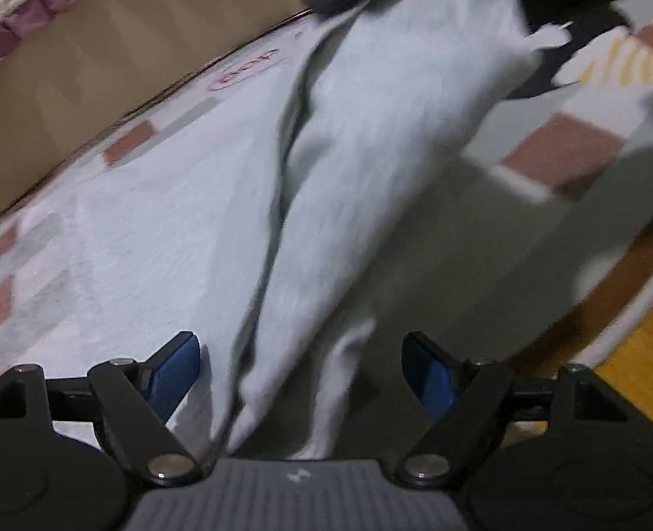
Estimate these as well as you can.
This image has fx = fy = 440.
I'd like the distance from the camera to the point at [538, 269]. 19 centimeters
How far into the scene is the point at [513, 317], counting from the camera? 18 centimeters
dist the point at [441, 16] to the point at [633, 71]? 27 centimeters
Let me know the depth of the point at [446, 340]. 18 centimeters
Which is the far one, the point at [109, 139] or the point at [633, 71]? the point at [109, 139]
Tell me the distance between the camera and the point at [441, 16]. 10 centimeters
